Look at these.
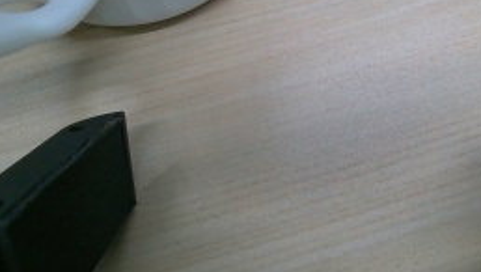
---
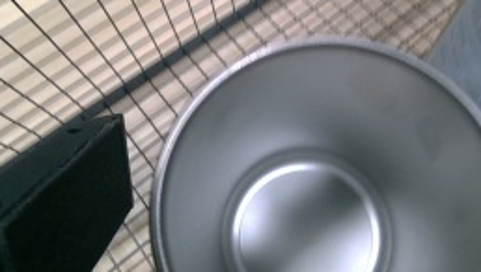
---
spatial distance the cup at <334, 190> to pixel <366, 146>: 18 mm
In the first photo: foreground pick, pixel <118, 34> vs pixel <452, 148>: Pixel <452, 148>
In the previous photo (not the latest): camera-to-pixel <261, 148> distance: 105 mm
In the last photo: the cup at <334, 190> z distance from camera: 129 mm
